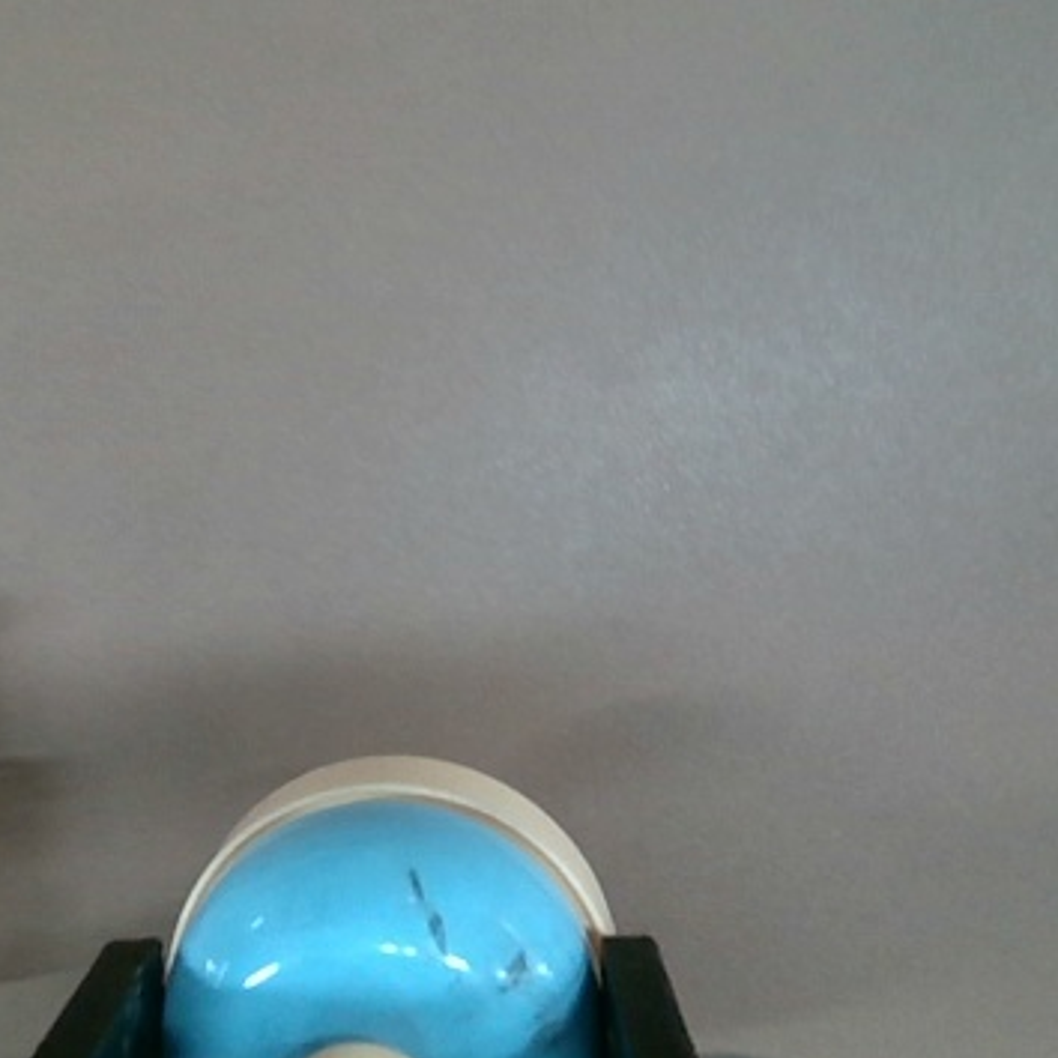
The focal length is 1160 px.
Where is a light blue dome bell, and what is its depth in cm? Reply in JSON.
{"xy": [378, 1014], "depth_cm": 13.6}
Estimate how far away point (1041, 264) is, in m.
0.218
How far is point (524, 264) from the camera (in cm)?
22.3
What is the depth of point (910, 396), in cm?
22.0
